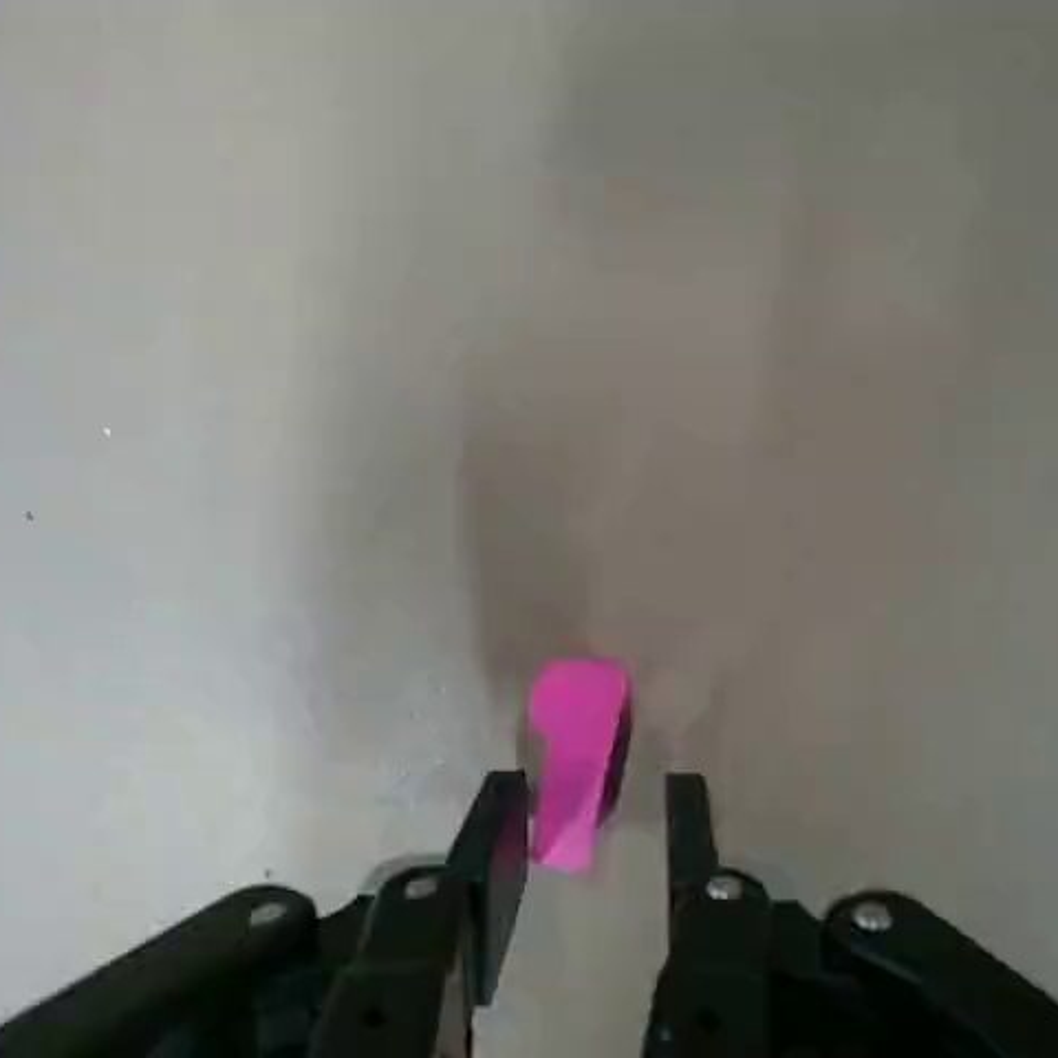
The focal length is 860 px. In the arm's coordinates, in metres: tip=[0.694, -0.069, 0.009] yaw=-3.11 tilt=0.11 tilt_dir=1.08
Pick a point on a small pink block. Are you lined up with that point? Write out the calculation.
Small pink block: at (578, 706)
Going straight down, the gripper lands at: (597, 818)
Error right in the image ≈ -0.003 m
Error up in the image ≈ 0.021 m
Image right, in the arm's axes = (cos(yaw), sin(yaw)) = (cos(-3.11), sin(-3.11)) = (-1.000, -0.032)
Image up, in the arm's axes = (-sin(yaw), cos(yaw)) = (0.032, -1.000)
Move = error right · image right + error up · image up = -0.003 · (-1.000, -0.032) + 0.021 · (0.032, -1.000) = (0.004, -0.021) m
Goal = tip + move = (0.694, -0.069) + (0.004, -0.021) = (0.698, -0.090) m
Length of the move = √(0.004² + (-0.021)²) = 0.021 m
Lined up (within 0.02 m)? 0.021 ≥ 0.02, so no
